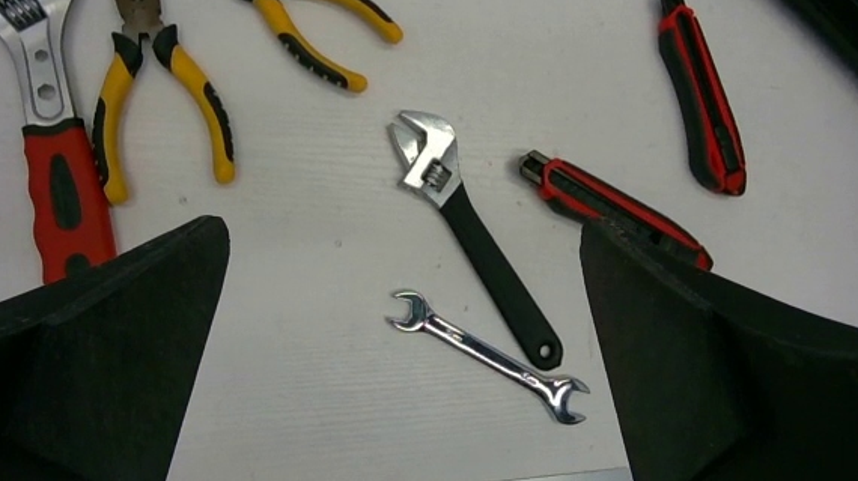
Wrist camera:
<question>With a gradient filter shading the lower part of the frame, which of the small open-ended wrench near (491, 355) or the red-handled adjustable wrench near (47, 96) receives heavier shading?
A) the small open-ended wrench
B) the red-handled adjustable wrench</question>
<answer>A) the small open-ended wrench</answer>
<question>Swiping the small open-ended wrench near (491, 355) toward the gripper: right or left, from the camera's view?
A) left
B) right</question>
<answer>A) left</answer>
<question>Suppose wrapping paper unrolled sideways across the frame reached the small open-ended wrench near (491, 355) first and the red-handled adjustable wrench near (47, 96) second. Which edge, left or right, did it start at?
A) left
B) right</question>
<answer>B) right</answer>
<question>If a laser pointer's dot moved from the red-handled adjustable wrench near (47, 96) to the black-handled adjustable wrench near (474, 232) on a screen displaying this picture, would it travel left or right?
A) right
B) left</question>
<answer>A) right</answer>
